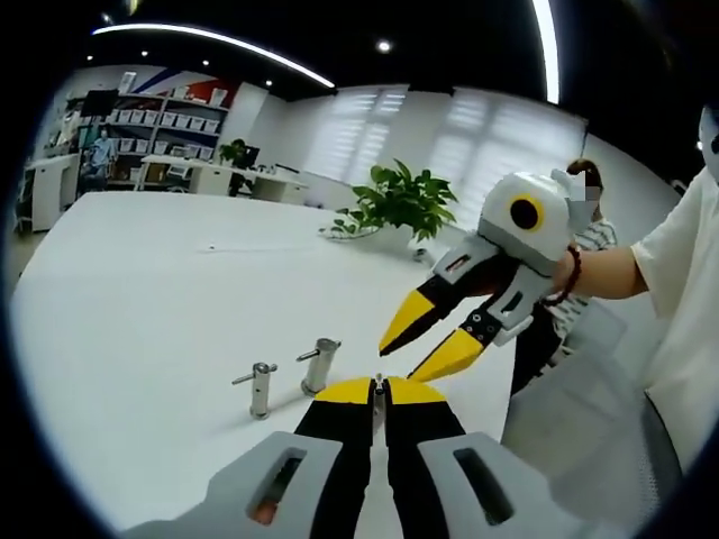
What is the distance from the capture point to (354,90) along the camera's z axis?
3.281 m

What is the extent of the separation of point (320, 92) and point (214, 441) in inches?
212.06

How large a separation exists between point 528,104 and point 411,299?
123.13 inches

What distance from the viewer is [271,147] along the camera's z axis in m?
4.590

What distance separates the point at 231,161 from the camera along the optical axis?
263.4 cm

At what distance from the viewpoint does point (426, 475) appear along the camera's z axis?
44mm

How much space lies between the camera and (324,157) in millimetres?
3645

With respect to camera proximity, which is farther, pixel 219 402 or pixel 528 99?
pixel 528 99

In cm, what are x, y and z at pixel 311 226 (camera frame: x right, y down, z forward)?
(-24.8, -18.8, 90.0)

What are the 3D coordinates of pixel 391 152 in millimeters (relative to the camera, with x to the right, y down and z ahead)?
(222, -1638, 2898)

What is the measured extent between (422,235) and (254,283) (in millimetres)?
766

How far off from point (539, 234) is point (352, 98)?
4.427 meters

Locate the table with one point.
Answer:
[135,292]

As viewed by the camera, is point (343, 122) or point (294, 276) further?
point (343, 122)

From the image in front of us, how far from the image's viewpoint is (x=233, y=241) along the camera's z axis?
48.5 cm

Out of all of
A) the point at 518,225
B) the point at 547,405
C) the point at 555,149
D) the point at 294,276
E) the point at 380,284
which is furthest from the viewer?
the point at 555,149

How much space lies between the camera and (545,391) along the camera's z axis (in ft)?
0.832

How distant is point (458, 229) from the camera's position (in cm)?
244.6
